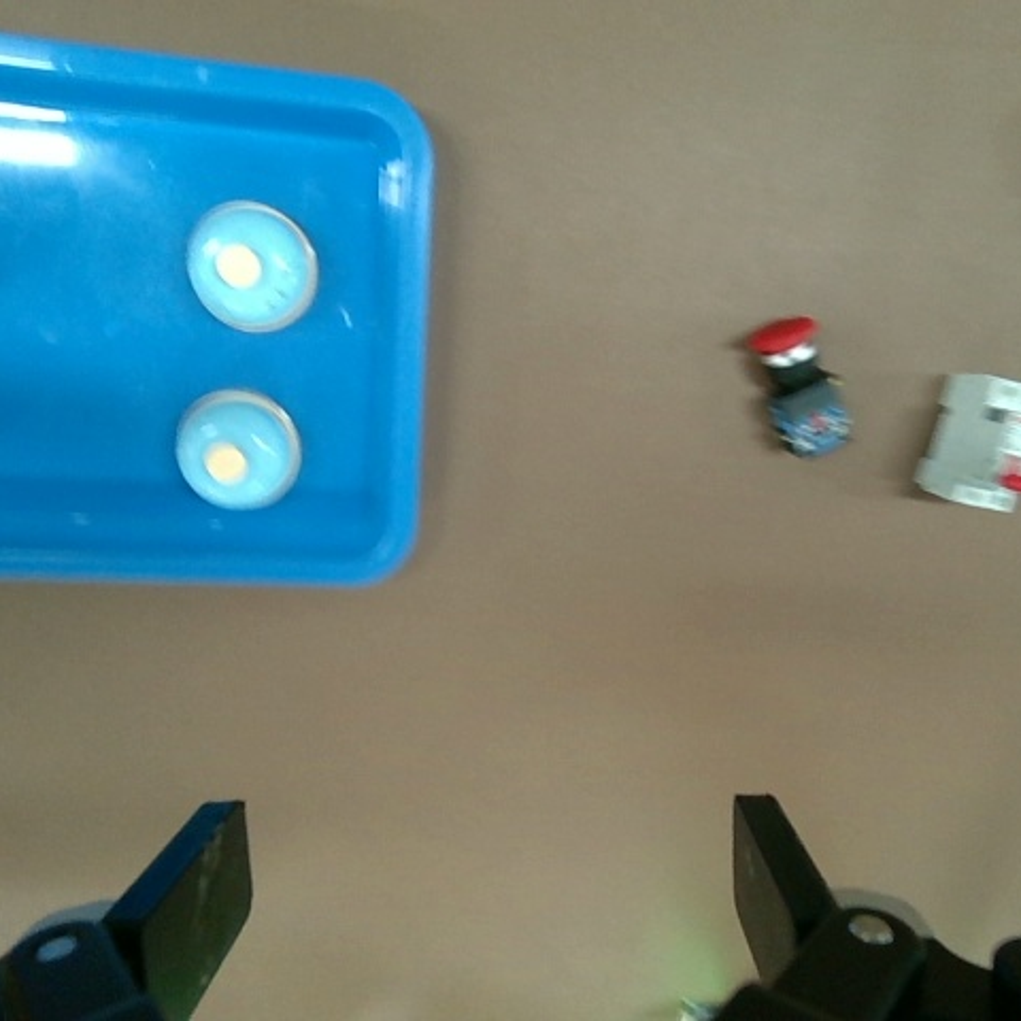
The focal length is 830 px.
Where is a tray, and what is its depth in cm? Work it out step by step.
Pixel: (69, 164)
Opposite edges: (133, 578), (147, 53)
Apparent size = √((147 - 133)² + (578 - 53)²) = 525 px
Real size ≈ 26.4 cm
Depth = focal length · real size / apparent size = 830 · 26.4 / 525 = 41.7 cm
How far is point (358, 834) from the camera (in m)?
0.547
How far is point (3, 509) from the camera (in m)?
0.453
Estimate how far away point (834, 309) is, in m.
0.496
